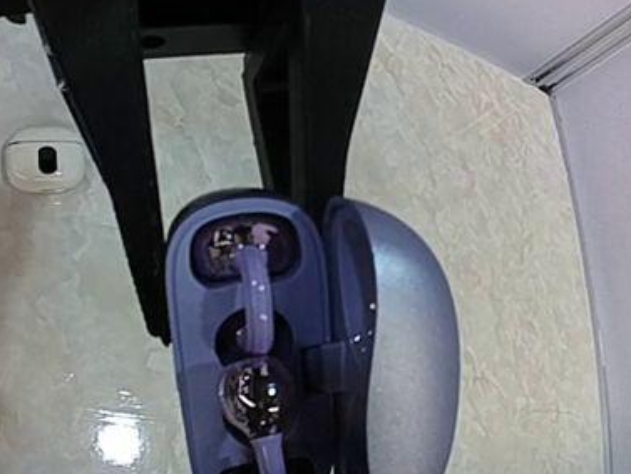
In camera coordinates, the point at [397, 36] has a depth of 603 mm.
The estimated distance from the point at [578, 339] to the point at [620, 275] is 107 mm.
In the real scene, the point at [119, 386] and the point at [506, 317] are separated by 373 mm, point to point.
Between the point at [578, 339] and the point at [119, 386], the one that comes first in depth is the point at [119, 386].
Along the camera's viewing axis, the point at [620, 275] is 637 mm out.
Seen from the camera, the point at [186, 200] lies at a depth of 407 mm.
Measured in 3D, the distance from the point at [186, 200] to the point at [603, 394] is 521 mm.
